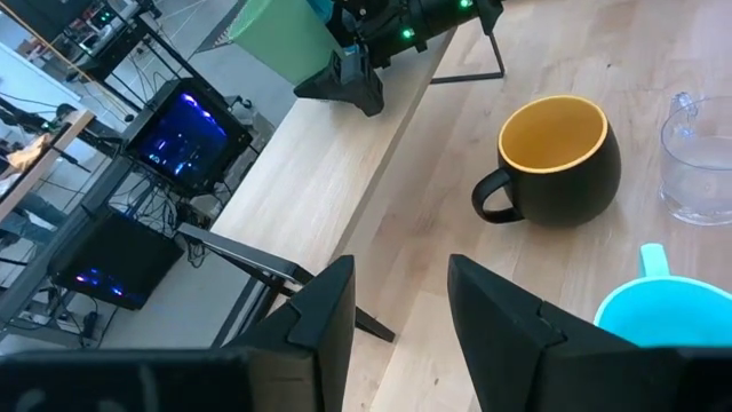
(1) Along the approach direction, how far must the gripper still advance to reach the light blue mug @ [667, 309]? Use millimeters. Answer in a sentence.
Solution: Along where the gripper points, the separation between its tips and the light blue mug @ [667, 309] is 119 mm.
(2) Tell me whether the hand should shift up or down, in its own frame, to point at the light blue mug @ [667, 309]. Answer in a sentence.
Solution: For pointing at the light blue mug @ [667, 309], the required vertical shift in the tool frame is down.
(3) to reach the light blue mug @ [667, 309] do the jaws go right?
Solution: Yes
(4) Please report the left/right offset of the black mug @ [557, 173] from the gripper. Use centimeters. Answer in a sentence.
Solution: The left/right gap between the gripper fingers and the black mug @ [557, 173] measures 14.1 cm right.
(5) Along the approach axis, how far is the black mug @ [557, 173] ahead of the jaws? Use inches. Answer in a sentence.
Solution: Along where the gripper points, the separation between its tips and the black mug @ [557, 173] is 7.6 in.
